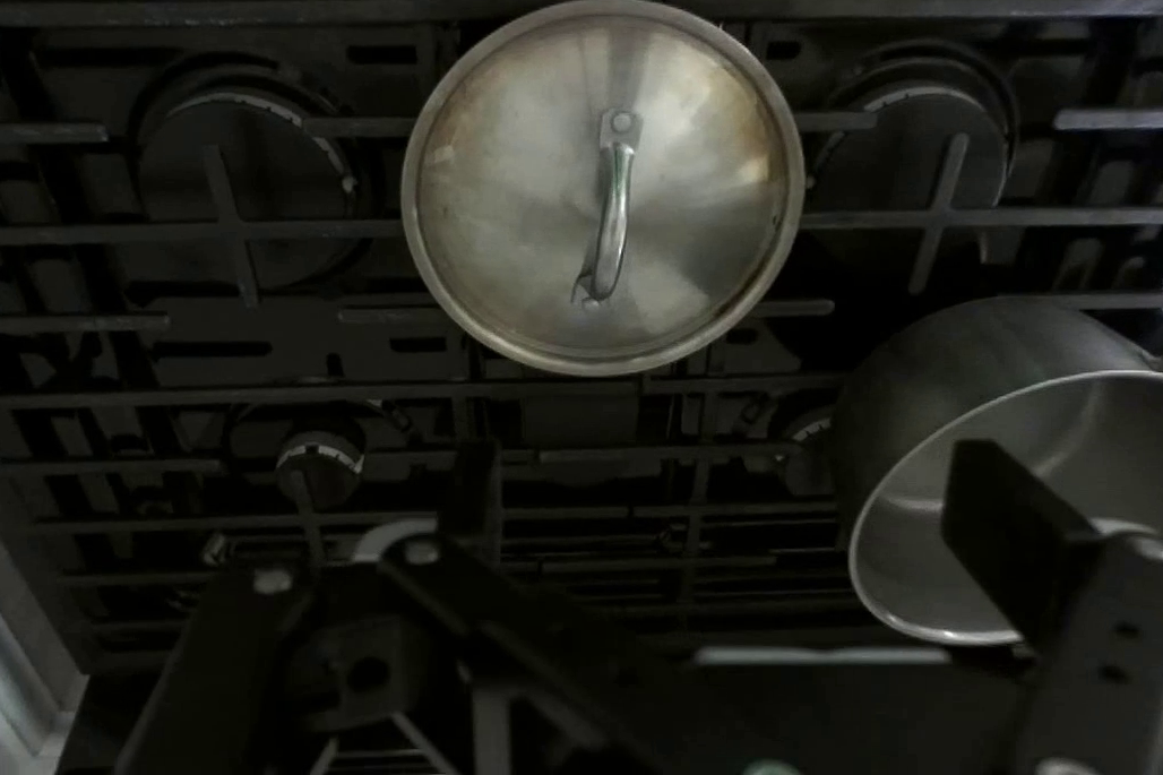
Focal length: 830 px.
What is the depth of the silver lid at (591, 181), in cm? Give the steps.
Actual span ≈ 17.9 cm
Edges: (428, 100), (775, 273)
Apparent span = sqrt((775 - 428)^2 + (273 - 100)^2) = 388 px
Depth = focal length * actual span / apparent span = 830 * 17.9 / 388 = 38.3 cm
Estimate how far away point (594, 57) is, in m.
0.360
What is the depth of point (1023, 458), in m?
0.485
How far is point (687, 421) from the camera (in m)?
0.501
